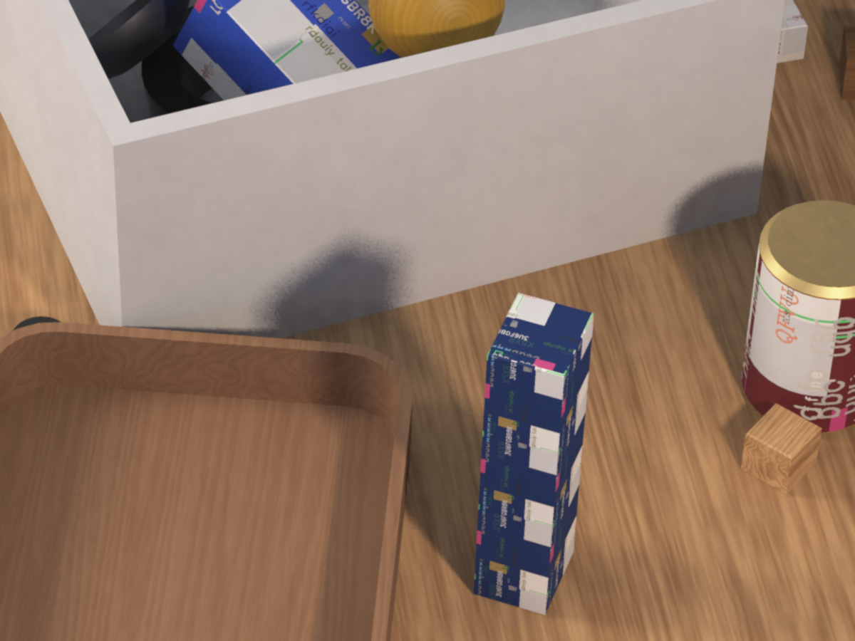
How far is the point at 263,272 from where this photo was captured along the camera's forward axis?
6.094 ft

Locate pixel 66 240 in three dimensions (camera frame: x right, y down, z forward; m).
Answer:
(-0.201, -0.045, 1.930)

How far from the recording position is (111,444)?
183.4cm

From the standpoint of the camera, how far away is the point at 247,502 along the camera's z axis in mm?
1808

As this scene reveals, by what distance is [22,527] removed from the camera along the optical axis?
5.877 feet

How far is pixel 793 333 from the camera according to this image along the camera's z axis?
1805 mm

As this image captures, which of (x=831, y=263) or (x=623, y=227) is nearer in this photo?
(x=831, y=263)

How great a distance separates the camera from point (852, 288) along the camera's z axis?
5.843 feet

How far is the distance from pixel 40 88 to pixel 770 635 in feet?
1.638

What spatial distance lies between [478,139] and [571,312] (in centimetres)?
20.9

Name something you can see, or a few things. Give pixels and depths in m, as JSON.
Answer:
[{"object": "cube", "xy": [781, 448], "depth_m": 1.810}, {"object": "box", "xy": [531, 451], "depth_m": 1.682}]

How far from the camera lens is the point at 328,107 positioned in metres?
1.792

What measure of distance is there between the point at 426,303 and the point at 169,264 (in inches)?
6.54

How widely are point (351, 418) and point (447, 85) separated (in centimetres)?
18.7

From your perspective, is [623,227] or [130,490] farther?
[623,227]

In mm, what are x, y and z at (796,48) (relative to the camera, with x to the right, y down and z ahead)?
(221, -163, 2068)

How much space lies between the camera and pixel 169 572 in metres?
1.772
